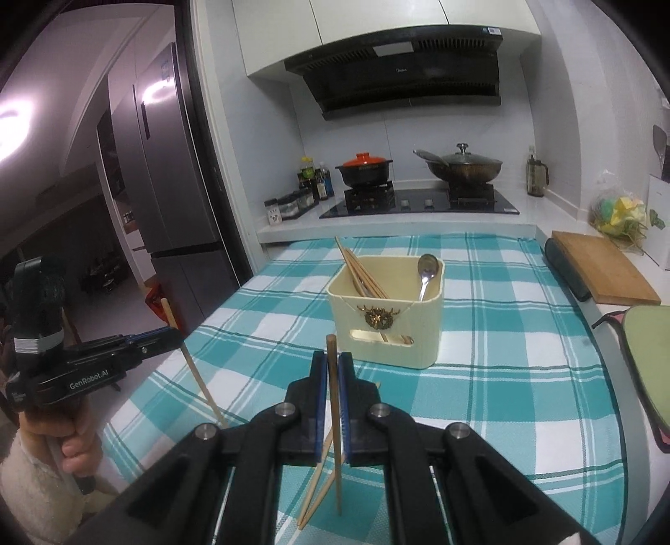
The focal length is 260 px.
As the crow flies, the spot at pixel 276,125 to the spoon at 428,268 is 1107 mm.
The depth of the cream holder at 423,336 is 323 mm.
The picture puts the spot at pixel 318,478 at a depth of 240 mm.
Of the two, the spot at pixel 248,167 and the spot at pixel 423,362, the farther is the spot at pixel 248,167.
